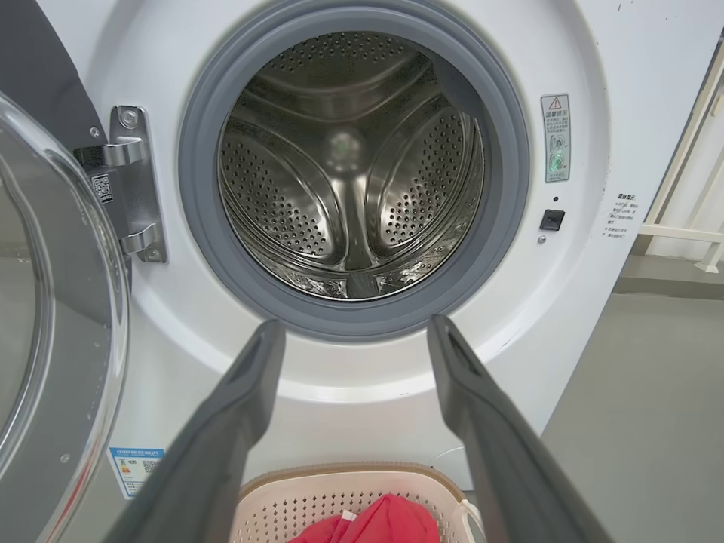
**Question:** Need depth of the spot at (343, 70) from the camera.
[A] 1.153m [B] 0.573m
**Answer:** [B] 0.573m

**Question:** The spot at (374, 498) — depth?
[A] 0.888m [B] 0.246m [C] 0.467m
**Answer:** [C] 0.467m

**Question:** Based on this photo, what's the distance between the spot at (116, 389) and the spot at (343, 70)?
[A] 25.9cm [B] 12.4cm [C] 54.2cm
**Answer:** [C] 54.2cm

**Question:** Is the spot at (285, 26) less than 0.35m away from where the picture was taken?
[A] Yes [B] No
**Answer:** [A] Yes

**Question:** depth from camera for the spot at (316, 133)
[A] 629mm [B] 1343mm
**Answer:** [A] 629mm

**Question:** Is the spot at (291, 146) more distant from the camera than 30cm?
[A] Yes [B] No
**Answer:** [A] Yes

